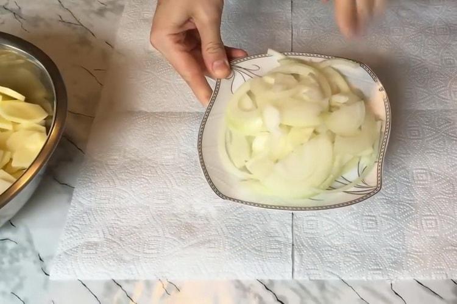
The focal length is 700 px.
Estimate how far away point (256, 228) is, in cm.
67.9
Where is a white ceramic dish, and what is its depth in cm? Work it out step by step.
Pixel: (258, 200)
Edge pixels: (198, 138), (388, 138)
Apparent size = 388 − 198 = 190 px
True size ≈ 18.5 cm
Depth = focal length × true size / apparent size = 700 × 18.5 / 190 = 68.2 cm
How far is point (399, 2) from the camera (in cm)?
83.6
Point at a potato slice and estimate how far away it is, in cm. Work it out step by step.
Pixel: (25, 140)
Edge pixels: (6, 142), (46, 137)
Apparent size = √((46 − 6)² + (142 − 137)²) = 40 px
True size ≈ 4.0 cm
Depth = focal length × true size / apparent size = 700 × 4.0 / 40 = 70.0 cm
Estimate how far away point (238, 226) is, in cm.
68.2
